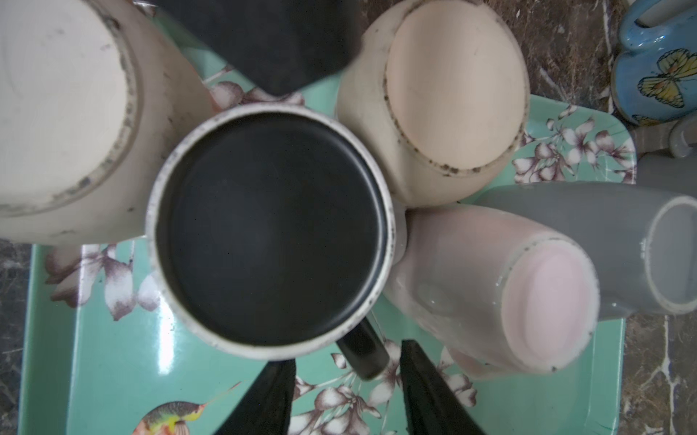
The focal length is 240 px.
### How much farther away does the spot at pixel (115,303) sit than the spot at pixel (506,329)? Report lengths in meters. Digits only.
0.060

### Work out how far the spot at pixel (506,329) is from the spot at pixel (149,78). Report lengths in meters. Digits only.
0.148

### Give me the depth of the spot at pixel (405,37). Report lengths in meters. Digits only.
0.092

